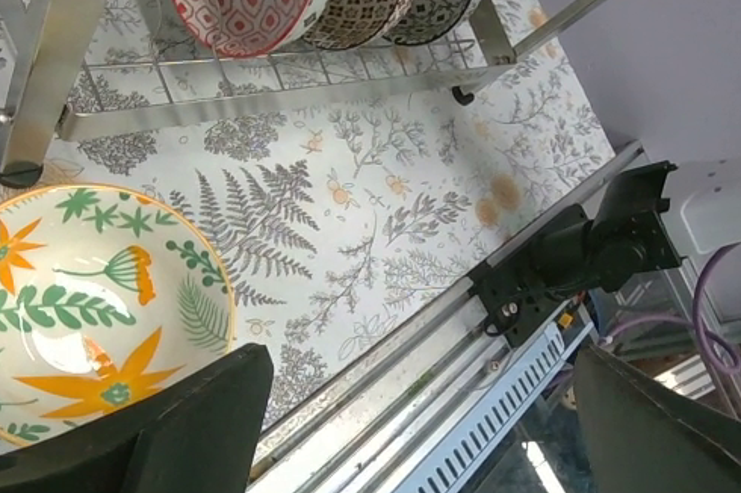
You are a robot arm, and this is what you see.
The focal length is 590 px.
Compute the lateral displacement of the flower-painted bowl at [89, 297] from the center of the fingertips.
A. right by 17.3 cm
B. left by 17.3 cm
B. left by 17.3 cm
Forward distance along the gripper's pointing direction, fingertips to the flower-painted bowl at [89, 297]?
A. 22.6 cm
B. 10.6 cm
B. 10.6 cm
